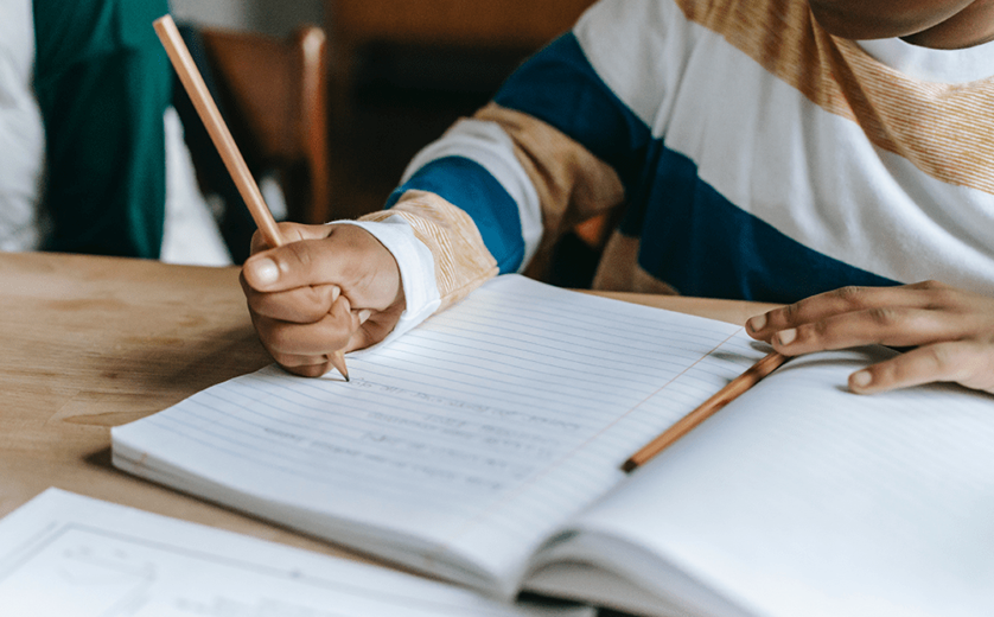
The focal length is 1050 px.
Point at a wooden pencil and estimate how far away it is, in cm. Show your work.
Location: (224, 140)
Edge pixels: (160, 19), (345, 379)
Size in the image = √((345 - 160)² + (379 - 19)²) = 405 px
Actual size ≈ 16.0 cm
Distance = focal length × actual size / size in the image = 1050 × 16.0 / 405 = 41.5 cm
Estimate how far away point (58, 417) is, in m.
0.423
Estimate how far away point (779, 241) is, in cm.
62.5
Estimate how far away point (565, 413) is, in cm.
41.1
